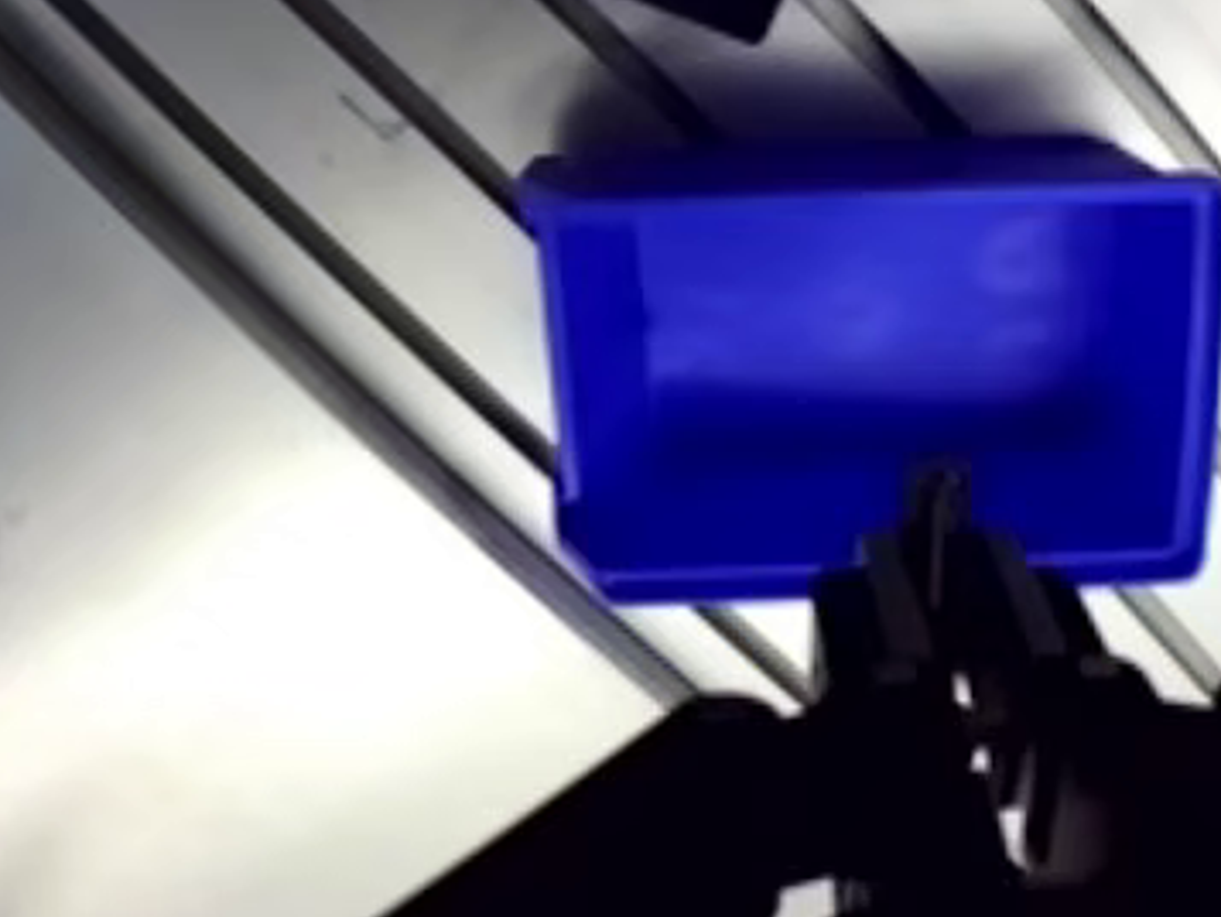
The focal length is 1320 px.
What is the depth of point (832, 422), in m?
0.38
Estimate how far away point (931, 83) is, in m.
0.34
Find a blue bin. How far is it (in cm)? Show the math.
Position in the image: (843, 316)
Edges: (557, 382), (1220, 351)
Span in pixels = sqrt((1220 - 557)**2 + (382 - 351)**2) = 664 px
Physical span ~ 16.9 cm
Depth = focal length * physical span / span in pixels = 1320 * 16.9 / 664 = 33.6 cm
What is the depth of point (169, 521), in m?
0.39
